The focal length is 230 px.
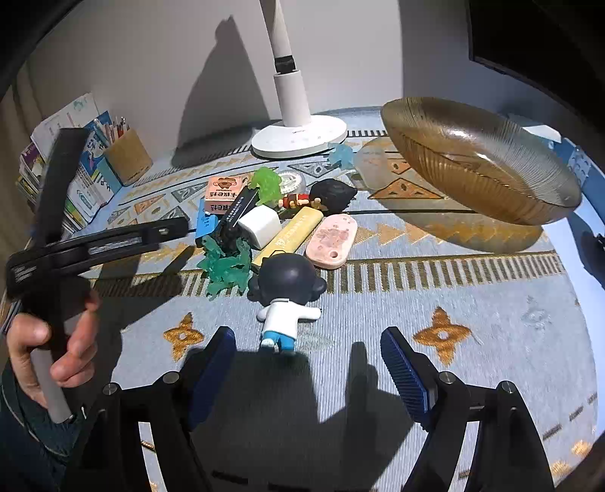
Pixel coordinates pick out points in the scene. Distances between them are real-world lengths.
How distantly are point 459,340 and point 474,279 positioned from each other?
56 mm

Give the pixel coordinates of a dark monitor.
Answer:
(537,38)

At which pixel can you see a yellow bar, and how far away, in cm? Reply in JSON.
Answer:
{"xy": [289, 238], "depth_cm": 19.5}

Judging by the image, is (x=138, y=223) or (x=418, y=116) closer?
(x=418, y=116)

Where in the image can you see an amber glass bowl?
(480, 163)

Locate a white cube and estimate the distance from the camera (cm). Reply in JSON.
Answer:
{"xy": [261, 227], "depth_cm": 19.3}

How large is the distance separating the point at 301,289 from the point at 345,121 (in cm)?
36.6

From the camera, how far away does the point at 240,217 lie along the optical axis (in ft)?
0.692

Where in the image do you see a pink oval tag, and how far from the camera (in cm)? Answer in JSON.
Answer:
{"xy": [333, 240], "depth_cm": 18.5}

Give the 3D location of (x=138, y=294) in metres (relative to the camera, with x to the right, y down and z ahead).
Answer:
(-0.180, 0.029, 0.204)

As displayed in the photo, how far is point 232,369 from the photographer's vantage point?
0.147 meters

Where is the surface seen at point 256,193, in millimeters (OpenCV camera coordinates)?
(-47, -73, 217)

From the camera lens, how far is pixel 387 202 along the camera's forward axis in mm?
220

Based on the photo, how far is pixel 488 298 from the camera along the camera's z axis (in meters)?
0.141

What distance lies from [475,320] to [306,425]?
138mm

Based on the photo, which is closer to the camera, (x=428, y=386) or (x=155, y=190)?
(x=428, y=386)

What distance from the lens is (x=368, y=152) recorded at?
11.31 inches

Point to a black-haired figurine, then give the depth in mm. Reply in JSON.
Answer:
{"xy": [287, 299], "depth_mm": 149}

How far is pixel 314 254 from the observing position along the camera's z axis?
0.597ft

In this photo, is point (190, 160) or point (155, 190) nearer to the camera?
point (155, 190)

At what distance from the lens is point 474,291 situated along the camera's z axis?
148mm

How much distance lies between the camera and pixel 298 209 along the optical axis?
22.5 cm

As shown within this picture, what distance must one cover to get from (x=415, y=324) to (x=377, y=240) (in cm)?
8.1
